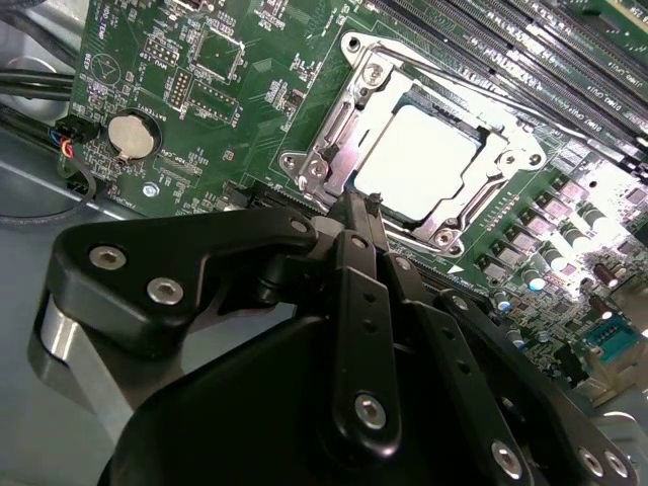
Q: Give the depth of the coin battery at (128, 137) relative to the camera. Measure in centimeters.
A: 17.5 cm from the camera.
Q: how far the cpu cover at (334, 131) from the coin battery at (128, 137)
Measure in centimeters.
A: Close to 9.1 cm.
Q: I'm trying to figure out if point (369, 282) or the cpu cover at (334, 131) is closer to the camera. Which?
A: Point (369, 282) is closer.
